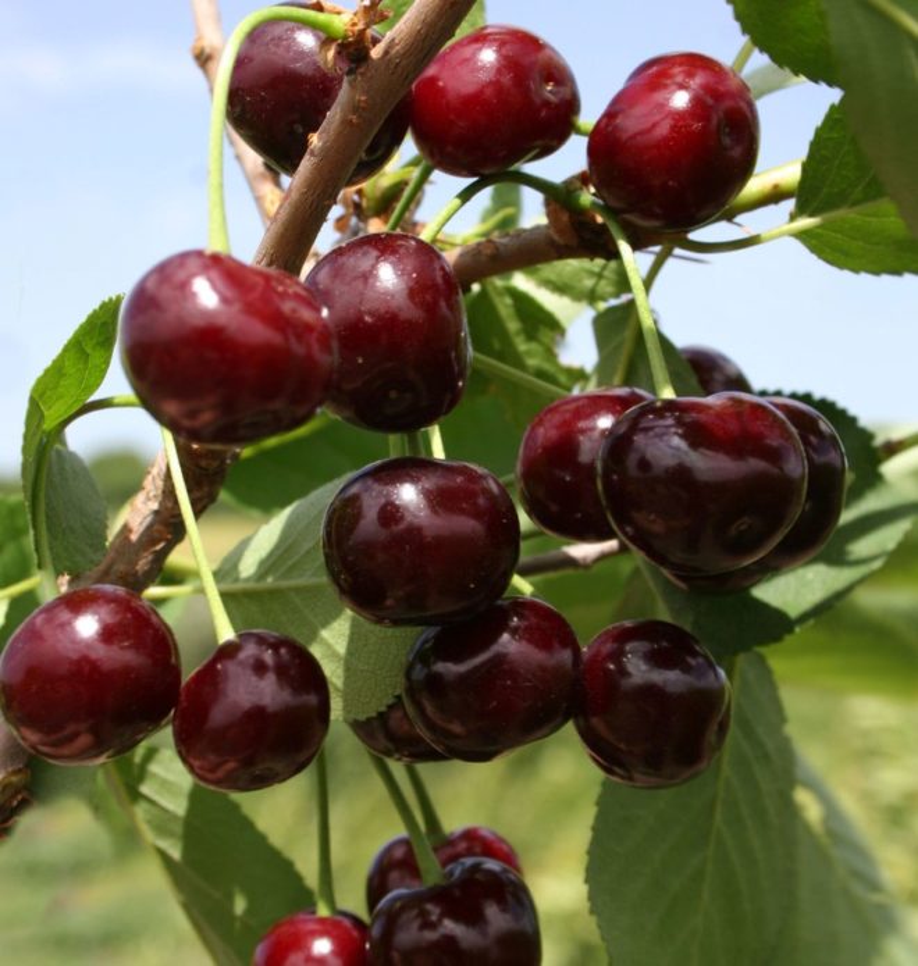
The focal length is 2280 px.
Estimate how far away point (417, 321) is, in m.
0.285
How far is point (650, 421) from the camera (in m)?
0.296
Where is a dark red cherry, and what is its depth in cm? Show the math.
Position in the image: (224, 348)
Edge pixels: (121, 312), (327, 384)
Size in the image = √((327 - 121)² + (384 - 312)²) = 218 px
Real size ≈ 2.4 cm
Depth = focal length · real size / size in the image = 2280 · 2.4 / 218 = 25.1 cm
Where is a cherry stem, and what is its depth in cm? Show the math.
Position in the image: (221, 97)
Edge pixels: (207, 245), (288, 9)
Size in the image = √((288 - 207)² + (245 - 9)²) = 250 px
Real size ≈ 3.1 cm
Depth = focal length · real size / size in the image = 2280 · 3.1 / 250 = 28.3 cm
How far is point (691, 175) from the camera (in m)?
0.319
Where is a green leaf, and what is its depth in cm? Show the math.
Position in the image: (313, 606)
Edge pixels: (258, 531), (385, 703)
Size in the image = √((385 - 258)² + (703 - 531)²) = 214 px
Real size ≈ 3.3 cm
Depth = focal length · real size / size in the image = 2280 · 3.3 / 214 = 35.2 cm
